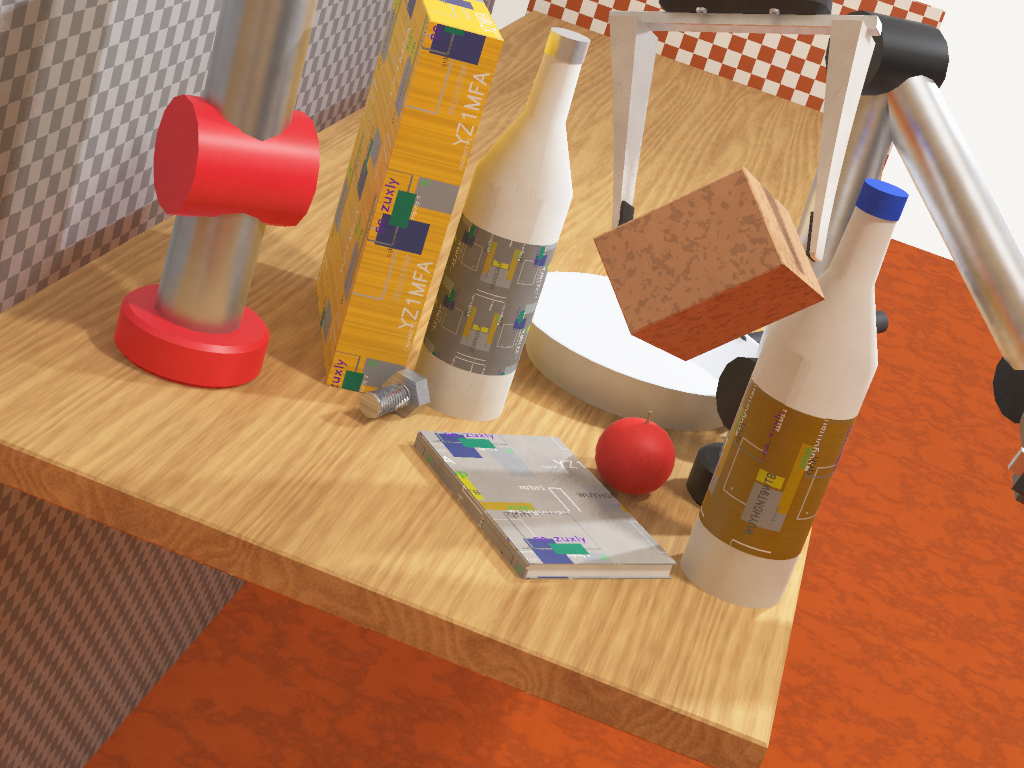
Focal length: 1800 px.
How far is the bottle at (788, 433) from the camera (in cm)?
122.5
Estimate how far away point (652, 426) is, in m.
1.34
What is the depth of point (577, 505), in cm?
128.4
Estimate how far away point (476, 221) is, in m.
1.34
